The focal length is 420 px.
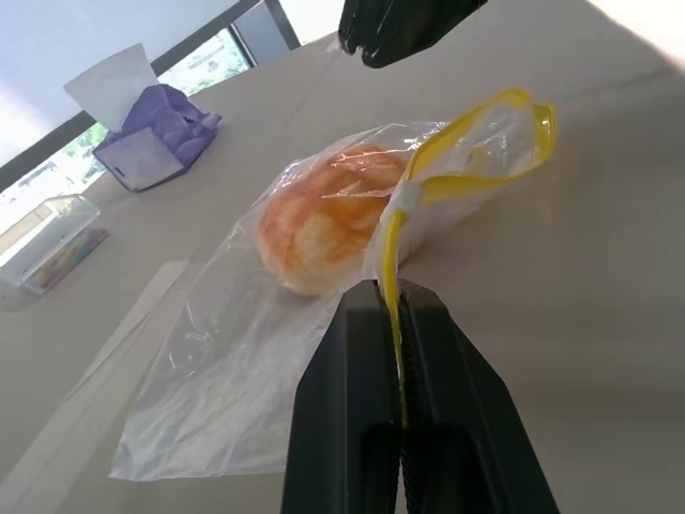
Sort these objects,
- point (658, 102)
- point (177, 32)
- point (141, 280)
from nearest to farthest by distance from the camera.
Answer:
point (658, 102) < point (141, 280) < point (177, 32)

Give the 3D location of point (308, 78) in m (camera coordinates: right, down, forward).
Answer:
(-0.040, -0.223, 0.516)

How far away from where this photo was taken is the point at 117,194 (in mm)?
531

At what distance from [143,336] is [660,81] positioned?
0.309 metres

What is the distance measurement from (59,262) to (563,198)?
1.398 ft

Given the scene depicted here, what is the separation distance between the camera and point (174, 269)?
0.992 ft

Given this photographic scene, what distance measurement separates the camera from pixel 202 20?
979 millimetres

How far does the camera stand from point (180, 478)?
159mm

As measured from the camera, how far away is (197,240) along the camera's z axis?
12.62 inches

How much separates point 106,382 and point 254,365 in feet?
0.356

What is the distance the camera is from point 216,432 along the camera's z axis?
0.551 feet

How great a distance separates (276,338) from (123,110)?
1.262ft

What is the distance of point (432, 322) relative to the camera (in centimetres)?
7.4

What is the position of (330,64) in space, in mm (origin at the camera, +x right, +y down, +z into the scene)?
(-14, -241, 517)

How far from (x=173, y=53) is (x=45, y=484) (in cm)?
92.4

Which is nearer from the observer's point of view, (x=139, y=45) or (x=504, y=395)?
(x=504, y=395)

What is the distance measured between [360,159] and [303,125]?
20.0cm

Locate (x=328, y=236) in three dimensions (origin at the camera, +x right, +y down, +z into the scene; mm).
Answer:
(-6, -11, 196)

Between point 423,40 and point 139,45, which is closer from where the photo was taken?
point 423,40

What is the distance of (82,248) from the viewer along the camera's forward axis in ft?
1.357

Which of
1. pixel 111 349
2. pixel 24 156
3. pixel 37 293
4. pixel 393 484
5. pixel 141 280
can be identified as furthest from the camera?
pixel 24 156

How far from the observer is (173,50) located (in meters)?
0.904

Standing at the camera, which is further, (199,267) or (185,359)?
(199,267)
